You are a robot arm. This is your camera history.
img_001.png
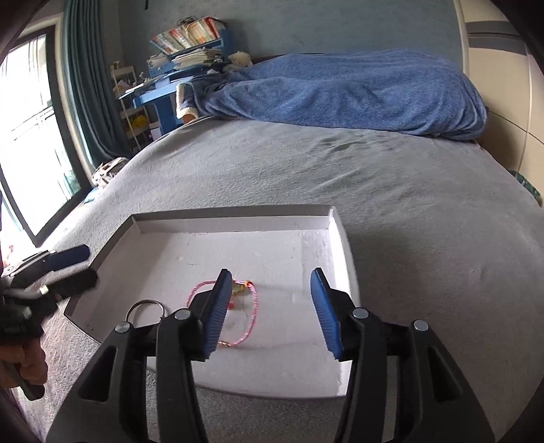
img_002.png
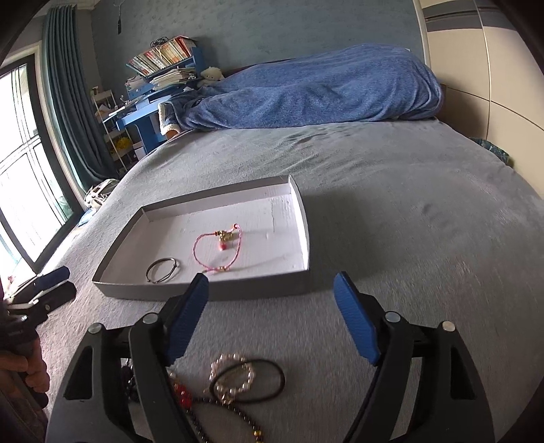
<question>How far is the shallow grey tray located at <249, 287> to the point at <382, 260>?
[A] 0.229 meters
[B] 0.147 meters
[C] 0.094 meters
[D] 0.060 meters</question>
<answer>B</answer>
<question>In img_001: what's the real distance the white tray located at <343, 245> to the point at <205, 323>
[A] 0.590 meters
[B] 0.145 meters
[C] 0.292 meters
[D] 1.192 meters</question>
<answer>B</answer>
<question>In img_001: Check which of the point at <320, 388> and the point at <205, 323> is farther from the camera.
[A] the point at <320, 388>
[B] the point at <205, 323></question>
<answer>A</answer>
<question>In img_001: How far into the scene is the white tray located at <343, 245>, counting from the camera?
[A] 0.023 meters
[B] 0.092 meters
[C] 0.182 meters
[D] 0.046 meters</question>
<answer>C</answer>
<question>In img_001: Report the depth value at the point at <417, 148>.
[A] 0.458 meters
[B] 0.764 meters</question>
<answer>A</answer>
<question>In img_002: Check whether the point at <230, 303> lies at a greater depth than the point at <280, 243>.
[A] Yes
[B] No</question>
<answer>B</answer>
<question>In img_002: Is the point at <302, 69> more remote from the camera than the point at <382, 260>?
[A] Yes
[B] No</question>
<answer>A</answer>
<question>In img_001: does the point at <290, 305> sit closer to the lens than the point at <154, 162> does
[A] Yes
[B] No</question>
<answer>A</answer>
